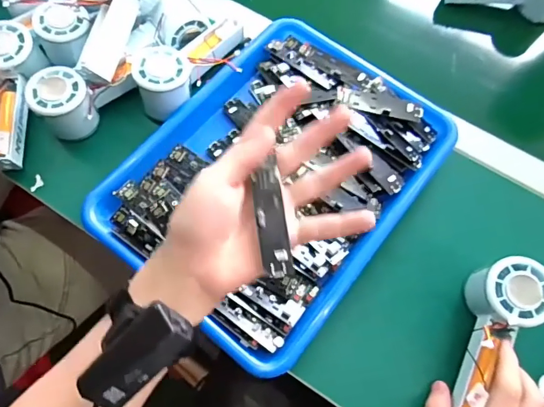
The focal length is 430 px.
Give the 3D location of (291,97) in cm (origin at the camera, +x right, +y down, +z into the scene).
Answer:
(1.4, -7.7, 30.8)

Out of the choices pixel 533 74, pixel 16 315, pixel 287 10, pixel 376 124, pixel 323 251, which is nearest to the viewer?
pixel 323 251

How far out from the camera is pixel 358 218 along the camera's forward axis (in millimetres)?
288

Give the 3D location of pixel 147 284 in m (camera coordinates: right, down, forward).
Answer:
(-0.085, 0.056, 0.293)

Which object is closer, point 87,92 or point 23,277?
point 87,92

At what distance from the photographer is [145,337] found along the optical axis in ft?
0.833

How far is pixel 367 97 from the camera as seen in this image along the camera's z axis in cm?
45.9

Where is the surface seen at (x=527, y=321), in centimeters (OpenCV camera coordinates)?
(21.1, 9.7, 35.2)

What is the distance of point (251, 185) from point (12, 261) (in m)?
0.451

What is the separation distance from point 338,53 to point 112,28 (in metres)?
0.248

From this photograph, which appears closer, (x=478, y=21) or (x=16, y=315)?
(x=16, y=315)

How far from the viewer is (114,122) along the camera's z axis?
48.5 cm

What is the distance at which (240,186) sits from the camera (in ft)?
0.967

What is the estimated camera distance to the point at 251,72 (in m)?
0.493

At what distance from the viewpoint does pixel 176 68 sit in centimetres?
44.0

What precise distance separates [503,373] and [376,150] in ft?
0.753

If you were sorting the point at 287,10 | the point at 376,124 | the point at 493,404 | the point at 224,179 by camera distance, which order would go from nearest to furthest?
the point at 224,179, the point at 493,404, the point at 376,124, the point at 287,10

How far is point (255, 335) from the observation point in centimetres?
37.6

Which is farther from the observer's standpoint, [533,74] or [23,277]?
[533,74]

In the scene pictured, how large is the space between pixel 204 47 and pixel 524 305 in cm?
40.7

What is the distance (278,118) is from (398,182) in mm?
176

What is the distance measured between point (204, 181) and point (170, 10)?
0.286 m

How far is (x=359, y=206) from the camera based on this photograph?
42.7cm
